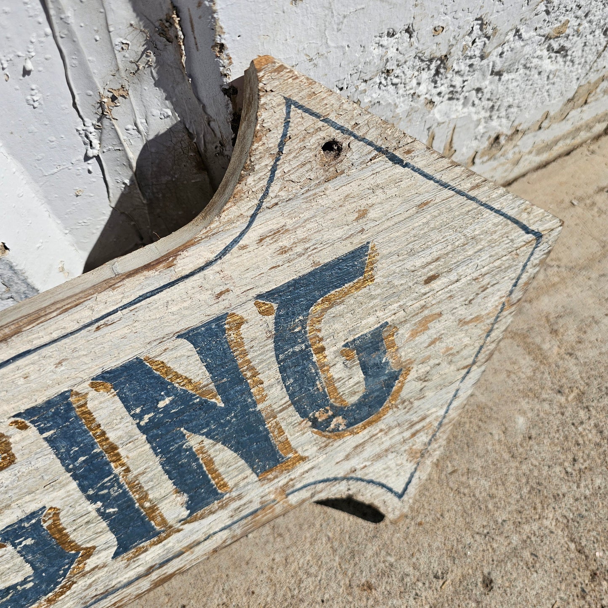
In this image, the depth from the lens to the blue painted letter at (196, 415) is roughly 405 millimetres.
